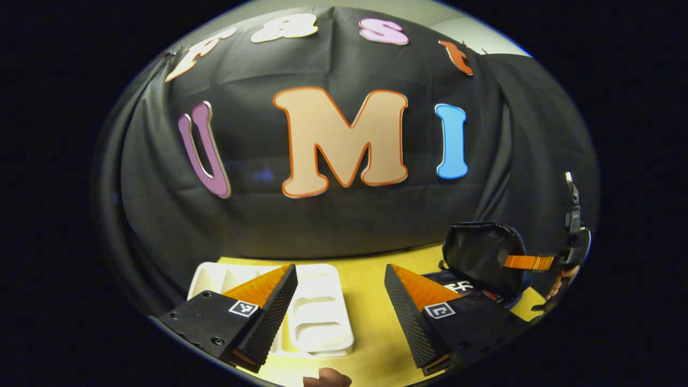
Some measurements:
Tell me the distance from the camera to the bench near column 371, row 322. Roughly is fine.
~35 centimetres
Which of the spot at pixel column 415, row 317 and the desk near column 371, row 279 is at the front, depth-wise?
The spot at pixel column 415, row 317
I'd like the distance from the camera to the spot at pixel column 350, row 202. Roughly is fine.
~48 centimetres
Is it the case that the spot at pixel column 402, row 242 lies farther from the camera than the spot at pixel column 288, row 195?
Yes
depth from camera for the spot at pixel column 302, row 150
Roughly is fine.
~41 centimetres
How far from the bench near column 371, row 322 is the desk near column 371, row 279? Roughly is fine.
~19 centimetres
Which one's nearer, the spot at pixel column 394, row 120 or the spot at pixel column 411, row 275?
The spot at pixel column 411, row 275
